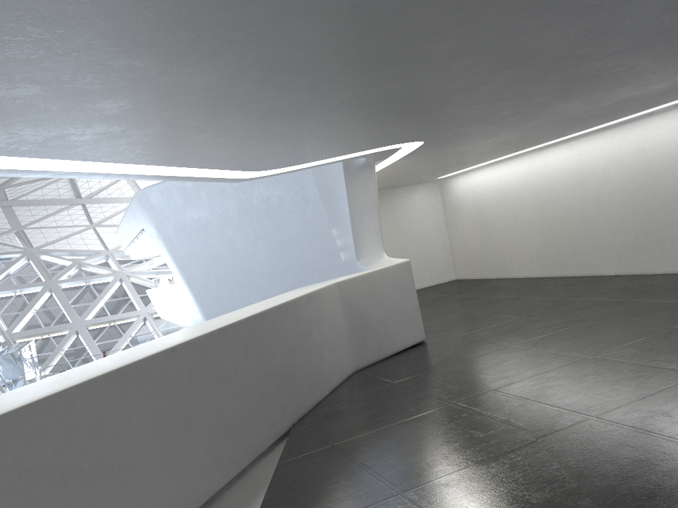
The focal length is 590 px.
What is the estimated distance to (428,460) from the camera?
6.04 meters

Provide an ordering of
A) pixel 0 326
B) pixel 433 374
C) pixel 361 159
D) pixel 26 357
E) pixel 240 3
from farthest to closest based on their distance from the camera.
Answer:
1. pixel 0 326
2. pixel 26 357
3. pixel 361 159
4. pixel 433 374
5. pixel 240 3

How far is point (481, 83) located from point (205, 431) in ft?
16.8

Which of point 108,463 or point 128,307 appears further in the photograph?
point 128,307

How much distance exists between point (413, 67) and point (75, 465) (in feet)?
15.1

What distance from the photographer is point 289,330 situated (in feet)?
28.1

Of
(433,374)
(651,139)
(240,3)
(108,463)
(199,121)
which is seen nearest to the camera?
(240,3)

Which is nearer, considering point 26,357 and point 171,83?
point 171,83

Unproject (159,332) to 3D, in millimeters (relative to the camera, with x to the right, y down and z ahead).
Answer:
(-14165, 6183, 46268)

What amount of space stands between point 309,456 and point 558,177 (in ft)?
42.1

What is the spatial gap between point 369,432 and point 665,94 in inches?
337

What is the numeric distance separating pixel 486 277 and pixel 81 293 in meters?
36.8

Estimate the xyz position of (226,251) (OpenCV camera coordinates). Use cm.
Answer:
(-376, -10, 1955)

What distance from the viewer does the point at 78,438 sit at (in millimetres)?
4832

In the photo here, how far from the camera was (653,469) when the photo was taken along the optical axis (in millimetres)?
4925

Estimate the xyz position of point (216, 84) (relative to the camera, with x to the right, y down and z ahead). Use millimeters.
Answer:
(-983, -1354, 4699)

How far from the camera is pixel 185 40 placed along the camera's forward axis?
3693 mm

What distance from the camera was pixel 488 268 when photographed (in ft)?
67.3

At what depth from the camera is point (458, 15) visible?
447 cm

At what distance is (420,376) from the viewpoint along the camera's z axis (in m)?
9.43

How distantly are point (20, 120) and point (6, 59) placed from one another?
1.21m

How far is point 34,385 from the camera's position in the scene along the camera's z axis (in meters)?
5.29
